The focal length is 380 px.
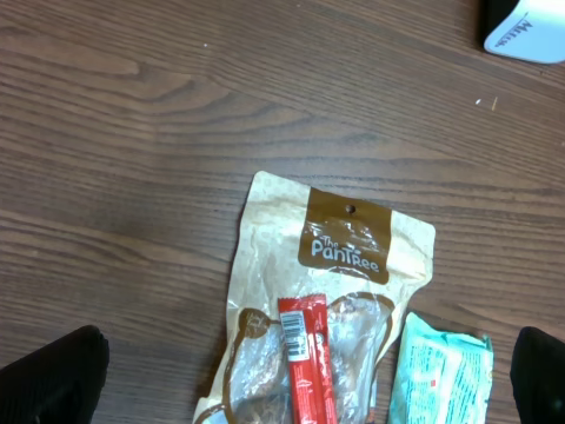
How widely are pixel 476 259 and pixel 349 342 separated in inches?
5.42

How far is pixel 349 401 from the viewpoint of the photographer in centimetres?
26.9

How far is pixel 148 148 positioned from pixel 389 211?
18.7 cm

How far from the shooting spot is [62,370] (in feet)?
0.259

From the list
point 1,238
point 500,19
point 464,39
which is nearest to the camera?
point 1,238

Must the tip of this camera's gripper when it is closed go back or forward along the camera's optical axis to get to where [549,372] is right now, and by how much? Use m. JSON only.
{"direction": "back", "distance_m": 0.027}

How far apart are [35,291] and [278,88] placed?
22.0 cm

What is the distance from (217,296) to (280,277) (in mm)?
51

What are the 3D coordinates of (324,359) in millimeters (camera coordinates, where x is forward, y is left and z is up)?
(261, -29, -102)

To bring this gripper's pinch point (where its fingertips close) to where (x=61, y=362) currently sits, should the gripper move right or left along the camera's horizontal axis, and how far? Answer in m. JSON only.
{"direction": "left", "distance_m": 0.050}

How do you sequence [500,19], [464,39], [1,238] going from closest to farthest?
[1,238] → [500,19] → [464,39]

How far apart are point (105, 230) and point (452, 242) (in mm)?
270

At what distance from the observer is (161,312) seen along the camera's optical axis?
0.901 feet

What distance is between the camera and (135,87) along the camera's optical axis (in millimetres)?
277

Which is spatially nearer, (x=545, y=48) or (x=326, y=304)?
(x=326, y=304)

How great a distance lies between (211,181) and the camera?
0.929 feet

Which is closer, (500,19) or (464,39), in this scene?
(500,19)

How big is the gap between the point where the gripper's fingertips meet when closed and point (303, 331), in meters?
0.173

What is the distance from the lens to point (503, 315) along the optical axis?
0.321m

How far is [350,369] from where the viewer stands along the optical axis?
27.2 centimetres

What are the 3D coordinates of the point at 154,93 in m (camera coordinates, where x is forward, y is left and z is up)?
(0.279, 0.091, 0.085)

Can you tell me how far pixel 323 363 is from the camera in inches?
10.24

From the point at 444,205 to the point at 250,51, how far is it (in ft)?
0.656

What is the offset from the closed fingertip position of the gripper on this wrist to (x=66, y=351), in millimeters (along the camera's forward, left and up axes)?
(-13, 50, 5)

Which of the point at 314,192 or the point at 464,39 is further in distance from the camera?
the point at 464,39

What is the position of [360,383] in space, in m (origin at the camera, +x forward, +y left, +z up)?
(0.275, -0.058, -0.125)

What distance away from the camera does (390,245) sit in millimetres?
286
